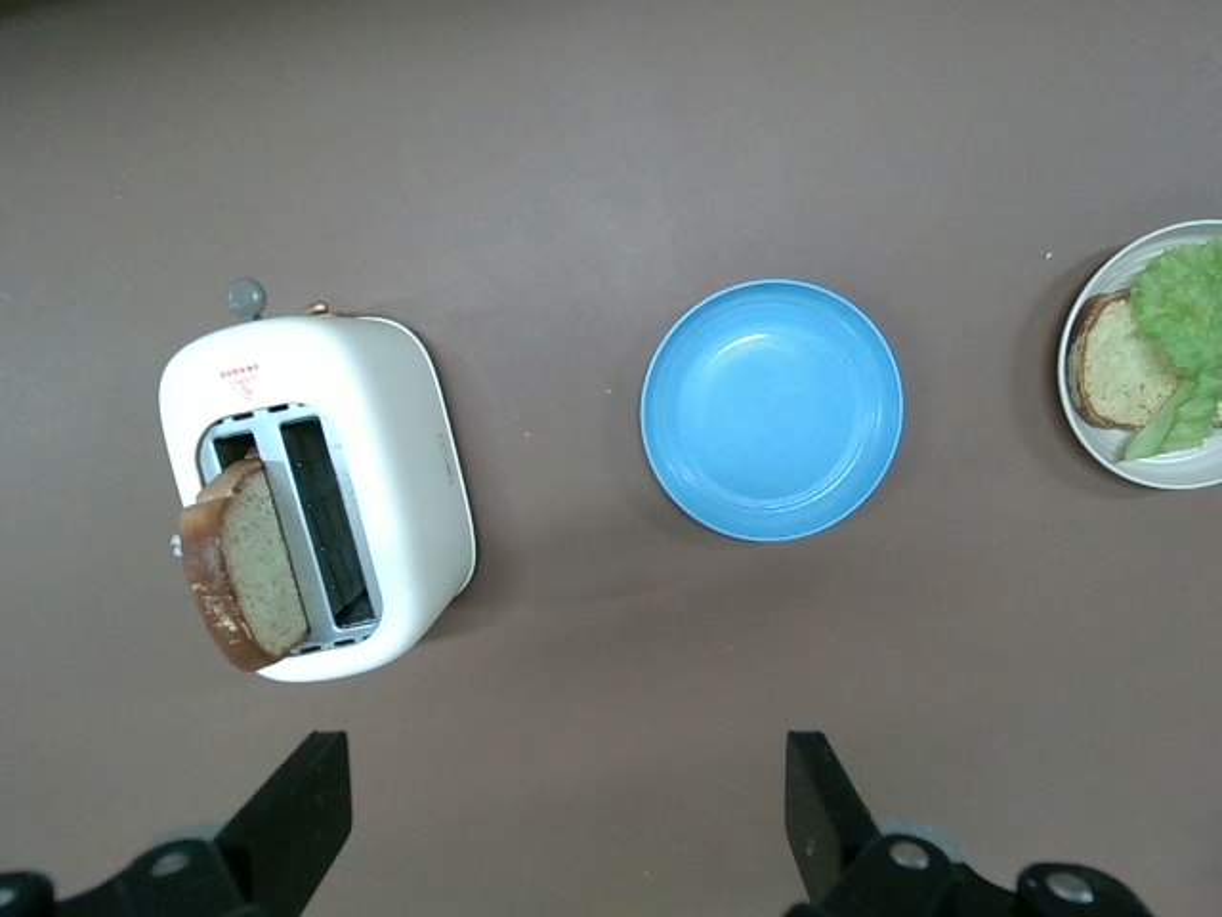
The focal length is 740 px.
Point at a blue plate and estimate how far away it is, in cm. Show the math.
Location: (770, 407)
Opposite edges: (640, 410), (904, 410)
Span in the image = 904 - 640 = 264 px
True span ≈ 20.1 cm
Distance from the camera = focal length × true span / span in the image = 740 × 20.1 / 264 = 56.3 cm
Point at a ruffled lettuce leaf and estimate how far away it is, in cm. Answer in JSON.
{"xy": [1186, 318], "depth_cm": 54.3}
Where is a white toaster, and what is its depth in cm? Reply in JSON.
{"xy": [361, 404], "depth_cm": 43.5}
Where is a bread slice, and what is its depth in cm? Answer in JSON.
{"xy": [1117, 362], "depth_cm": 55.4}
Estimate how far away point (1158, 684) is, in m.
0.612
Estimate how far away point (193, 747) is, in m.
0.642
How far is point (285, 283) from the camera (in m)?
0.579
